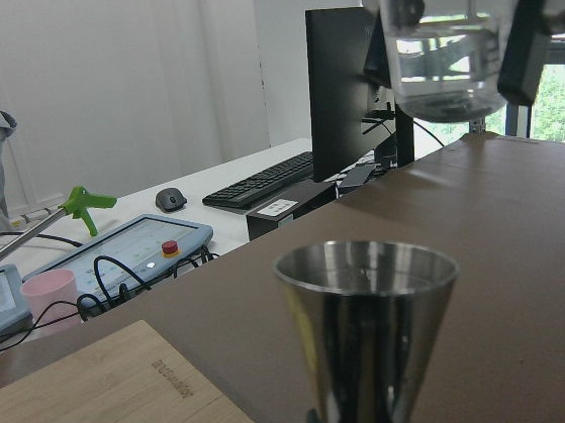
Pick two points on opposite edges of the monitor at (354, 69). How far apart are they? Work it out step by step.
Real size ≈ 31.3 cm
Edge pixels: (352, 7), (359, 157)
Size in pixels = √((359 - 352)² + (157 - 7)²) = 150 px
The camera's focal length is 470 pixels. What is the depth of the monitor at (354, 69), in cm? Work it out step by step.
Depth = focal length × real size / size in pixels = 470 × 31.3 / 150 = 98.1 cm
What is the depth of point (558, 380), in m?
0.44
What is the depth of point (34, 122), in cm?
221.9
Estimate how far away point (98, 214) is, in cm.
118.8
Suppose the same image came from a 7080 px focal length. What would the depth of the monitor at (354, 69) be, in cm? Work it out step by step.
Depth = focal length × real size / size in pixels = 7080 × 31.3 / 150 = 1477.4 cm
